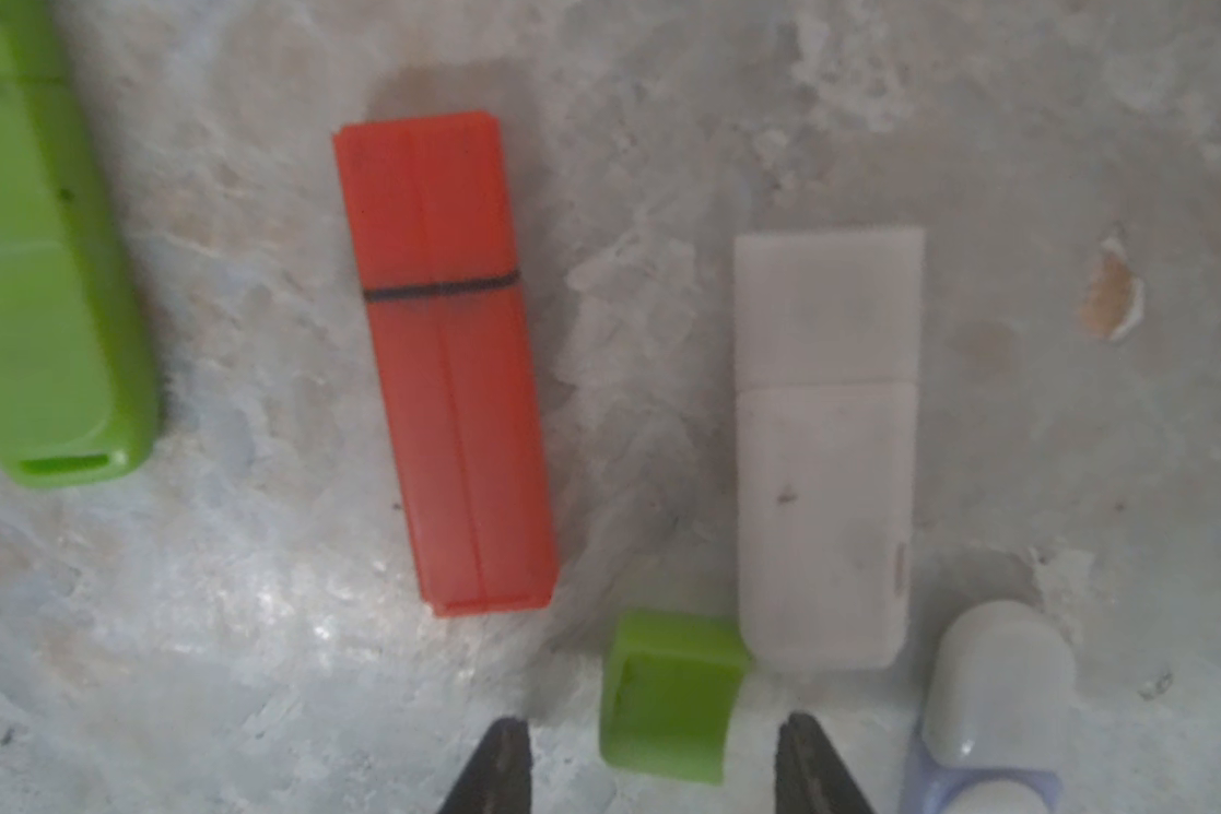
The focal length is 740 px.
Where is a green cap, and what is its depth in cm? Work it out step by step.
Location: (671, 696)
Opposite edges: (602, 681), (732, 706)
Size in the image = sqrt((732 - 602)**2 + (706 - 681)**2) = 132 px
Actual size ~ 1.7 cm
Depth = focal length * actual size / size in the image = 740 * 1.7 / 132 = 9.5 cm
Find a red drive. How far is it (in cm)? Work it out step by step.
Location: (445, 361)
Opposite edges: (414, 119), (485, 612)
Size in the image = sqrt((485 - 414)**2 + (612 - 119)**2) = 498 px
Actual size ~ 5.5 cm
Depth = focal length * actual size / size in the image = 740 * 5.5 / 498 = 8.2 cm
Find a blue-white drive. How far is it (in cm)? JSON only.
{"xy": [989, 770], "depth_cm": 9.9}
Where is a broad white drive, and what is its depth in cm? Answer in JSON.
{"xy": [825, 447], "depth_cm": 8.7}
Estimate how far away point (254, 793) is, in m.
0.107
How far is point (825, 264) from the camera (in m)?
0.084
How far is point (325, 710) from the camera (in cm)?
10.3
